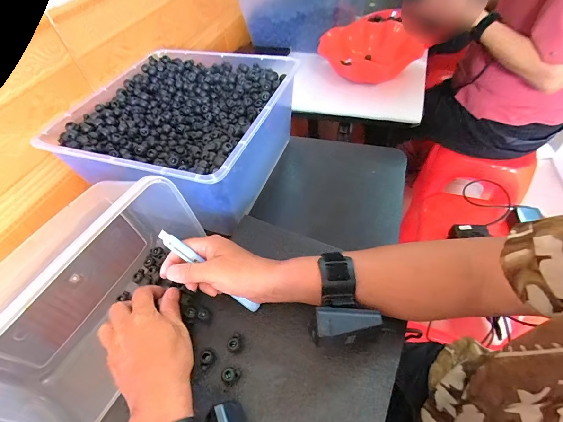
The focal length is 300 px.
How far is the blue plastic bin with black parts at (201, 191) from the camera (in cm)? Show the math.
Edge pixels: (31, 141), (288, 141)
Physical size ≈ 41.9 cm
Size in the image = 288 − 31 = 257 px
Distance = focal length × physical size ÷ size in the image = 300 × 41.9 ÷ 257 = 48.9 cm
